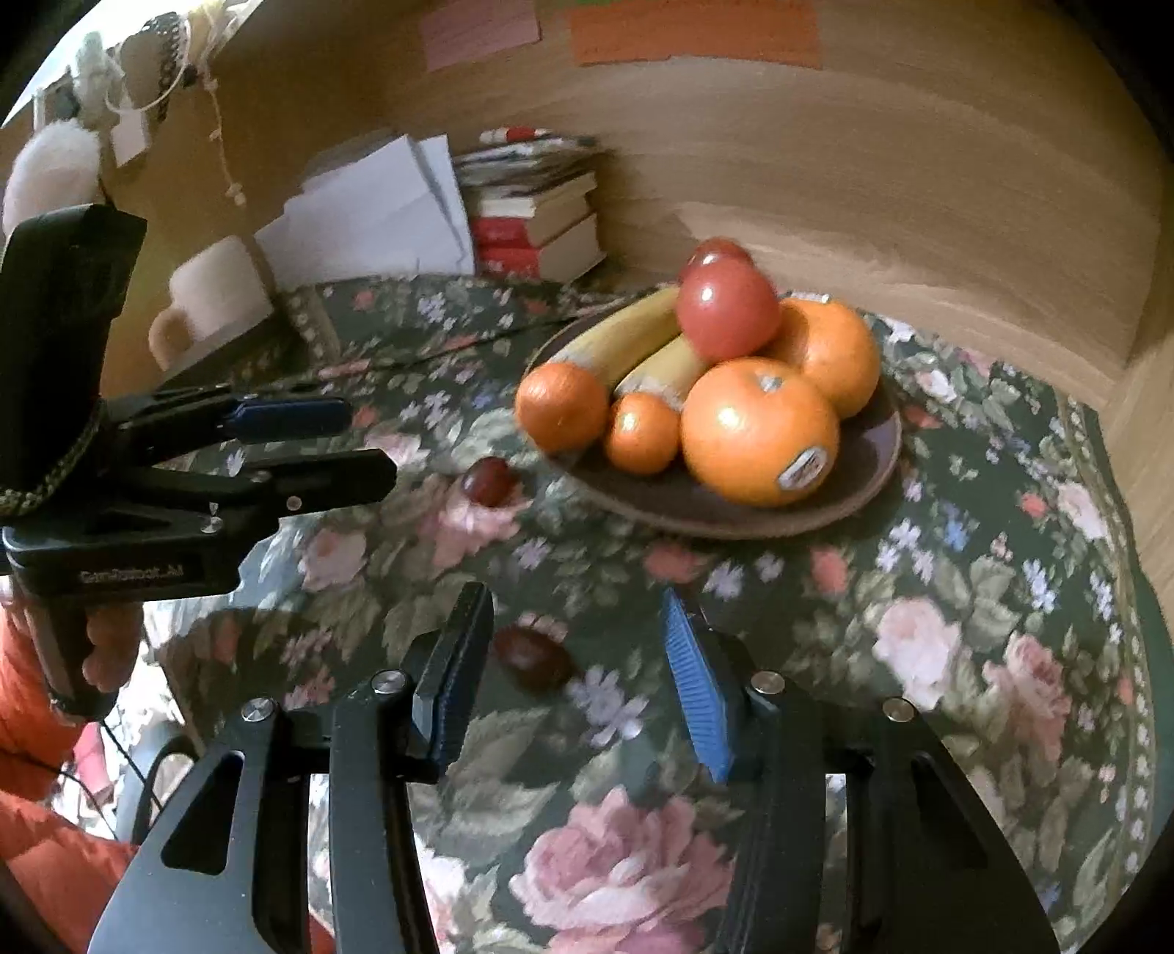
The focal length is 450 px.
Suppose a cable pulls the dark round fruit near (491,478) and the dark oval fruit near (540,664) toward the lens at the same speed. Does the dark oval fruit near (540,664) arrive first?
A: no B: yes
Answer:
B
To focus on the dark round fruit near (491,478) instead of the dark oval fruit near (540,664), should a photographer set the lens nearer or farther?
A: farther B: nearer
Answer:
A
